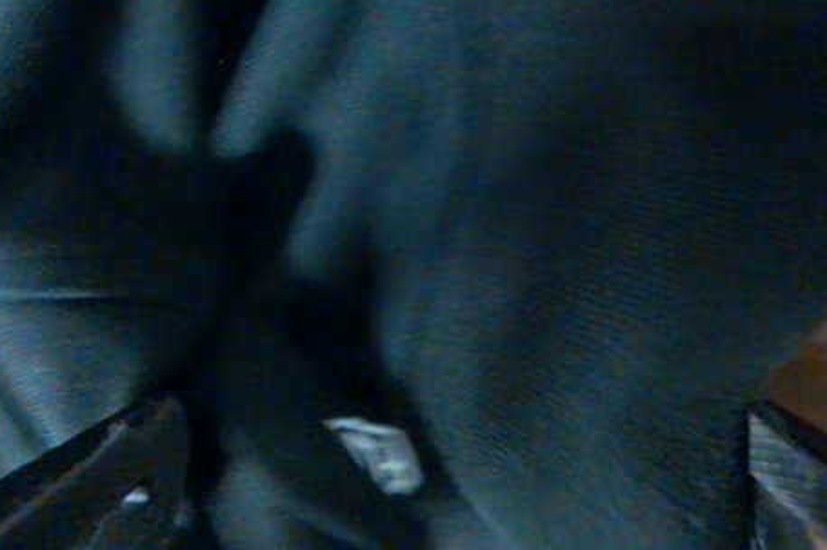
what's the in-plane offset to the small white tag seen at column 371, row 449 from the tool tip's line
1.3 cm left; 1.2 cm down
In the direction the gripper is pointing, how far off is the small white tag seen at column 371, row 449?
0.9 cm
